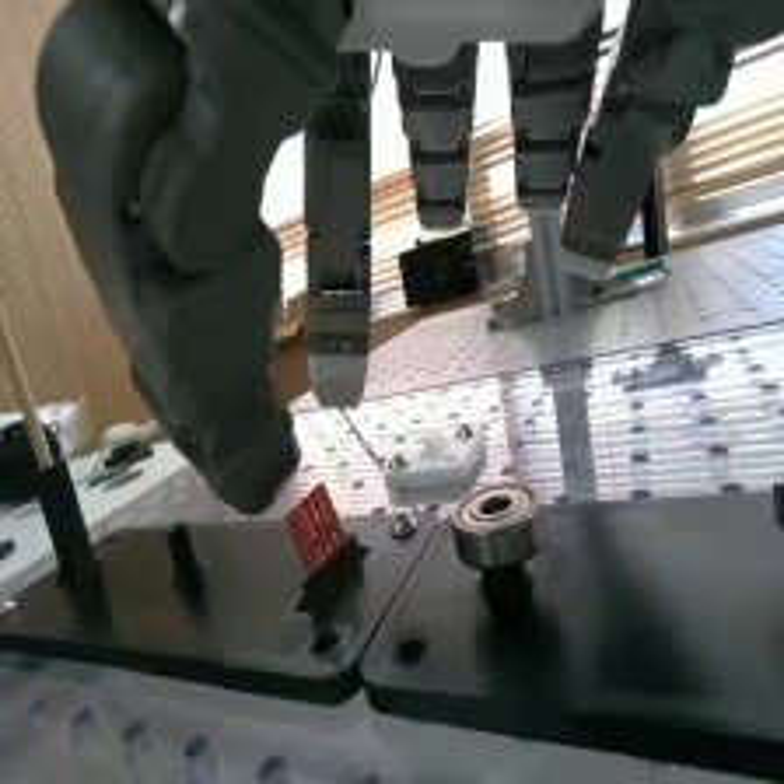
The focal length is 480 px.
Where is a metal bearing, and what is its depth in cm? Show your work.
Location: (495, 526)
Opposite edges: (457, 534), (540, 518)
Size in pixels = √((540 − 457)² + (534 − 518)²) = 85 px
Real size ≈ 2.0 cm
Distance from the camera = focal length × real size / size in pixels = 480 × 2.0 / 85 = 11.3 cm
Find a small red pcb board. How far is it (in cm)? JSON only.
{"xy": [313, 523], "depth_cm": 14.9}
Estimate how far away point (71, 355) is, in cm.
247.4
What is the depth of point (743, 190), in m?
2.37
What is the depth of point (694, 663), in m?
0.09
